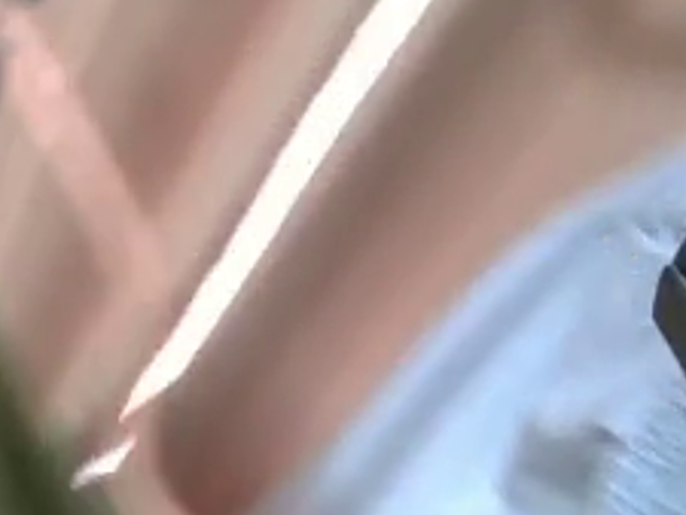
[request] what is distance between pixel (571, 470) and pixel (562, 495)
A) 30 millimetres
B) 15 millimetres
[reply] B)
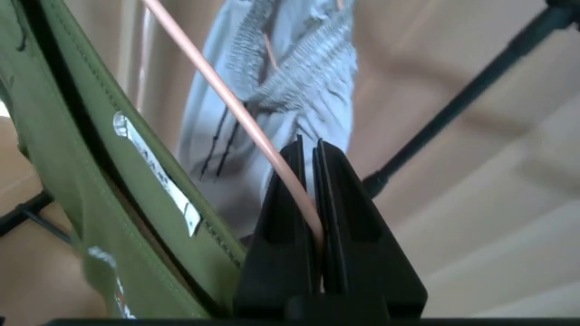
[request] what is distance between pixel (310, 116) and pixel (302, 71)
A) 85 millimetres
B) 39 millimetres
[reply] B)
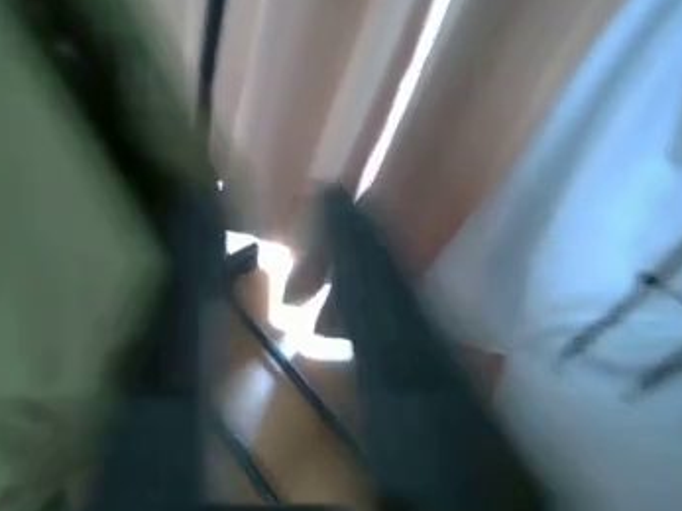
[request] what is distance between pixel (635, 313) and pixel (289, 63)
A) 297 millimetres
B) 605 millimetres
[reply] B)
